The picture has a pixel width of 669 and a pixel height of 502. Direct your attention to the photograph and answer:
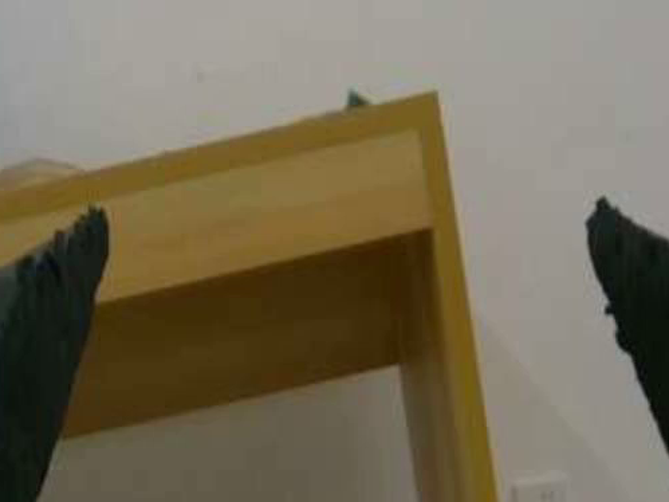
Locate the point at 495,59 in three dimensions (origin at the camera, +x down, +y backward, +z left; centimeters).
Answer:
(-24.8, -114.6, -27.7)

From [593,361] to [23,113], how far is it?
3.400 ft

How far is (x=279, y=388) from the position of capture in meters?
1.034

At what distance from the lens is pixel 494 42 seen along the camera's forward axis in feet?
3.763

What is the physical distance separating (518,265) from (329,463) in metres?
0.413

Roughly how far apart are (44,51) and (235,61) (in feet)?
1.109

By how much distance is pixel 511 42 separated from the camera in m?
1.148

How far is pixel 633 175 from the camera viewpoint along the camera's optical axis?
3.769 feet

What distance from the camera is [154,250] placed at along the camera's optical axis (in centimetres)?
66.0

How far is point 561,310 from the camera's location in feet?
3.725

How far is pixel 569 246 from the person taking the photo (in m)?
1.140

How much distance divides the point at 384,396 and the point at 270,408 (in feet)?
0.652

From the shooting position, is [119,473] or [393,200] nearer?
[393,200]

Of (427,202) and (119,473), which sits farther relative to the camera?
(119,473)

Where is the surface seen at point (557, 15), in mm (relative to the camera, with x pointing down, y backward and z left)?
(-306, -1153, -384)

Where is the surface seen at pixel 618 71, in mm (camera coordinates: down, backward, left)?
(-232, -1154, -489)

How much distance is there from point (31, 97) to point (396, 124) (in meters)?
0.776

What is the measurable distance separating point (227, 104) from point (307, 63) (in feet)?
0.489

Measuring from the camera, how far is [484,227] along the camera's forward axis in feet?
3.731

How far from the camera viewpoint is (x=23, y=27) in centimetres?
112.0

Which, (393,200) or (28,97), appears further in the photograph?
(28,97)
